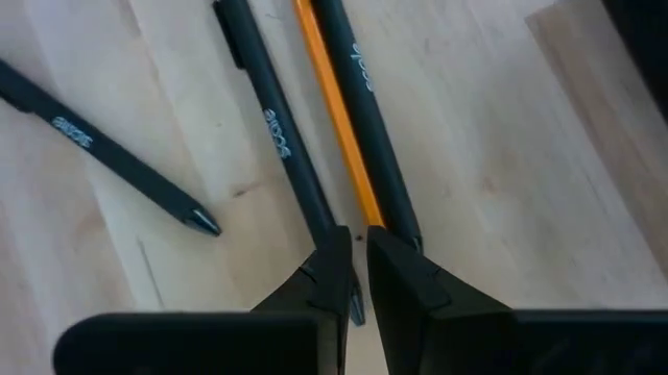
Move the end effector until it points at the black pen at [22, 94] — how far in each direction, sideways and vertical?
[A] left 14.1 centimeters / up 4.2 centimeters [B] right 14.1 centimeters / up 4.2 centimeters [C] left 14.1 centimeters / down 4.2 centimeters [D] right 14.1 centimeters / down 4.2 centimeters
A
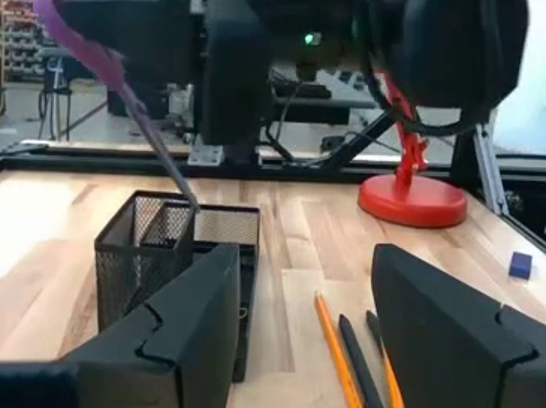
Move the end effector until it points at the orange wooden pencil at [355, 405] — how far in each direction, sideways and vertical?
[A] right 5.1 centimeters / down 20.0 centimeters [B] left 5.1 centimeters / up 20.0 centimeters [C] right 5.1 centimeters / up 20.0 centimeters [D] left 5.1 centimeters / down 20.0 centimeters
A
